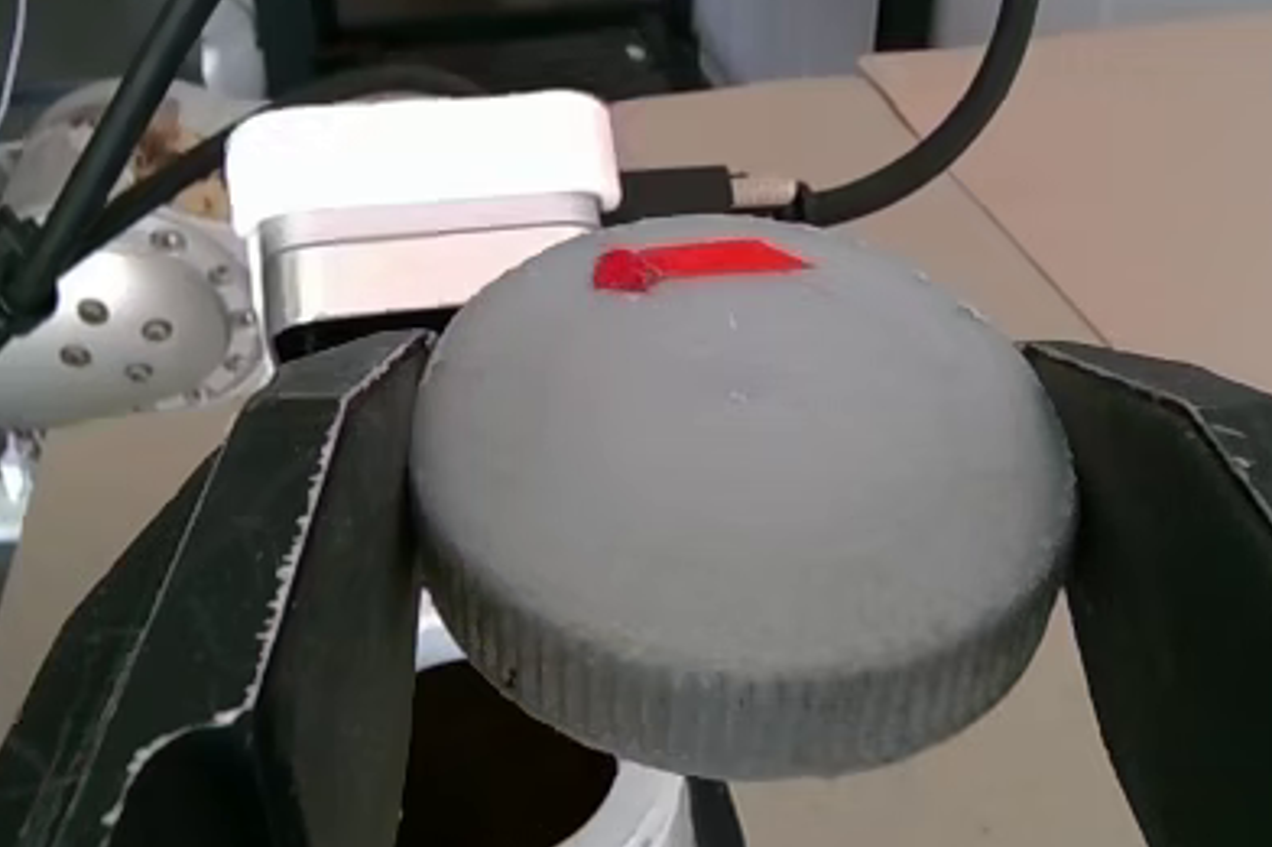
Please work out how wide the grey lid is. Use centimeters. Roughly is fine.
4 cm
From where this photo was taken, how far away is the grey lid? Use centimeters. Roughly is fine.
8 cm
